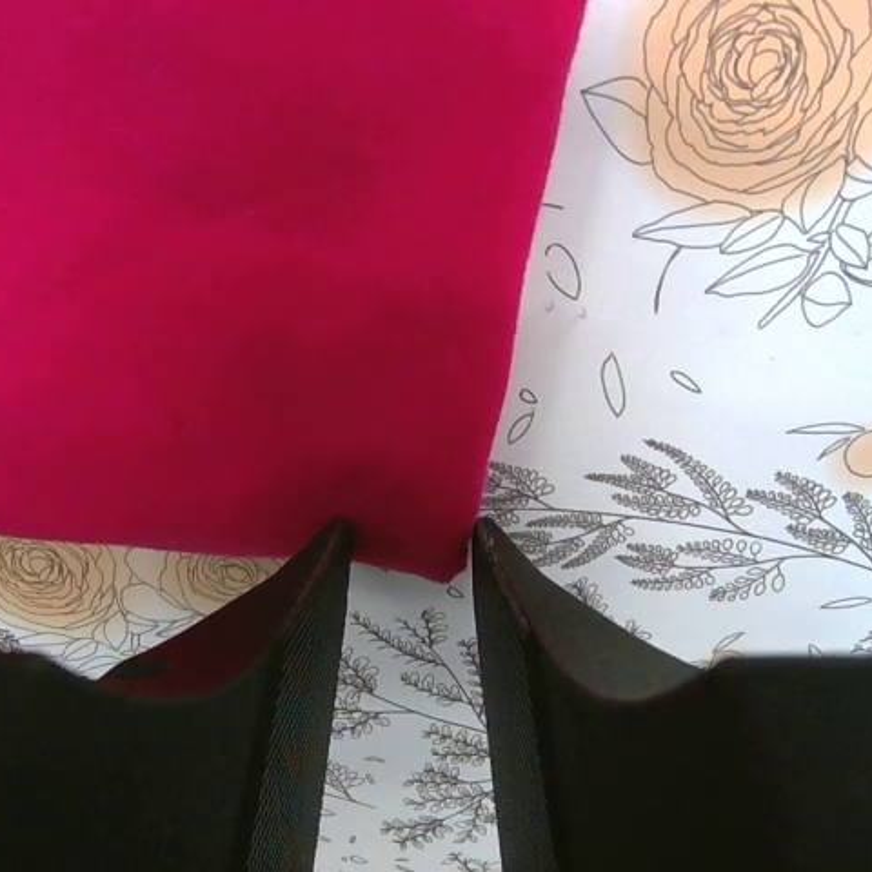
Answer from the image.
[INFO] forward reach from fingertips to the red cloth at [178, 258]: 0.022 m.
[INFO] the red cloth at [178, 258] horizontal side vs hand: Left.
